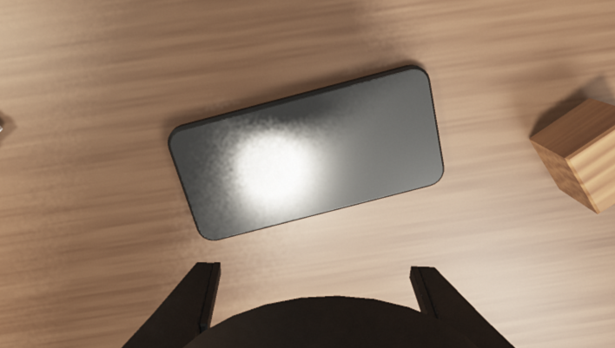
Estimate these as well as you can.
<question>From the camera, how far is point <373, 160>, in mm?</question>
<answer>Depth: 278 millimeters.</answer>
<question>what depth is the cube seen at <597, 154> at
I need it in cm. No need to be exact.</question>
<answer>25 centimeters.</answer>
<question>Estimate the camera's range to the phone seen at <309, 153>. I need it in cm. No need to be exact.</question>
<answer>Its depth is about 27 centimeters.</answer>
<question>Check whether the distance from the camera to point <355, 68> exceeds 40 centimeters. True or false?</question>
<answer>false</answer>
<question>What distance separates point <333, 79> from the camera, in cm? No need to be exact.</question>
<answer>Depth: 27 centimeters.</answer>
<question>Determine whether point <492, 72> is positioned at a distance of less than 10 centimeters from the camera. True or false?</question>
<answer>false</answer>
